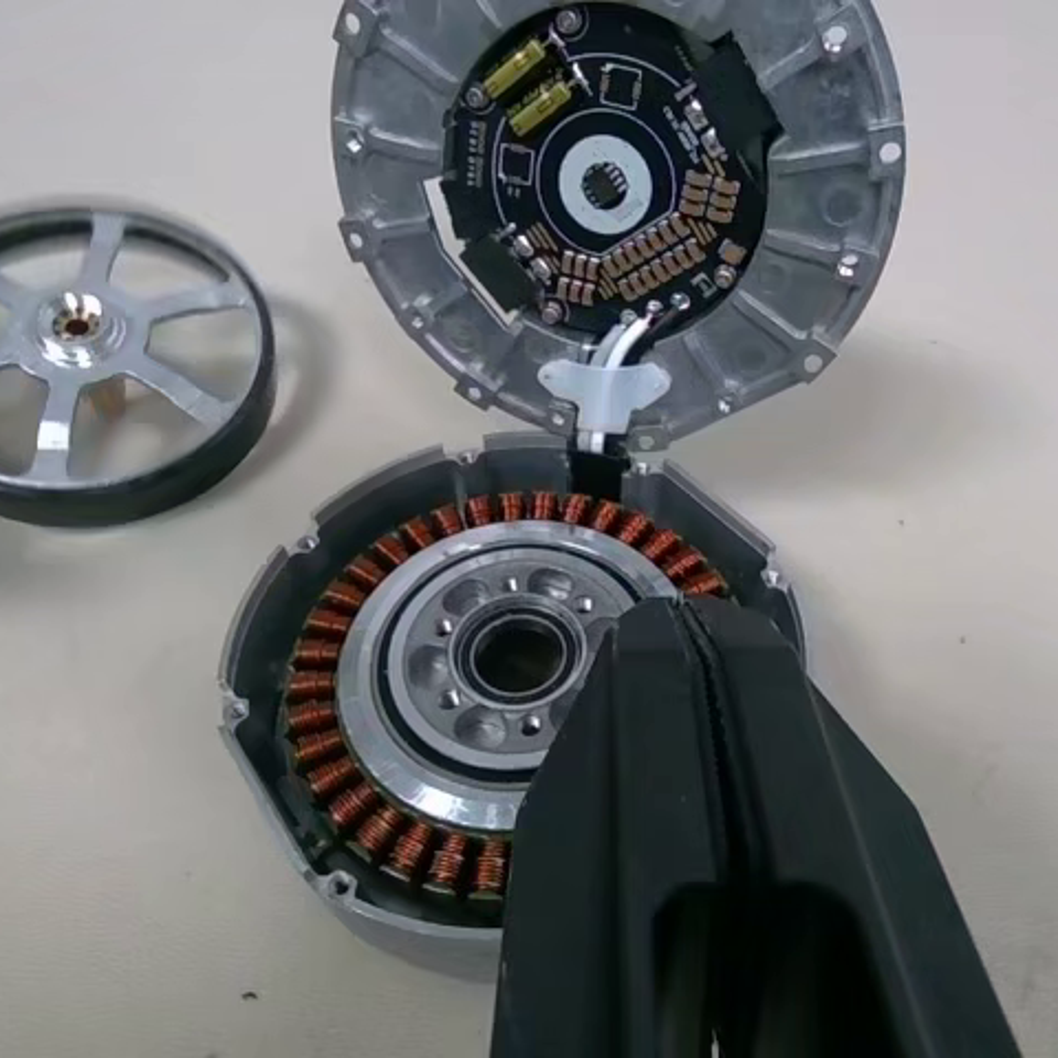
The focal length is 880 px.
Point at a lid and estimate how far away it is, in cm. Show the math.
Position in the image: (620, 210)
Opposite edges: (342, 225), (893, 225)
Span in the image = 893 - 342 = 551 px
Real span: about 9.2 cm
Depth = focal length * real span / span in the image = 880 * 9.2 / 551 = 14.7 cm
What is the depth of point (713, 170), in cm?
14.0
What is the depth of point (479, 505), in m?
0.169
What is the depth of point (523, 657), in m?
0.148
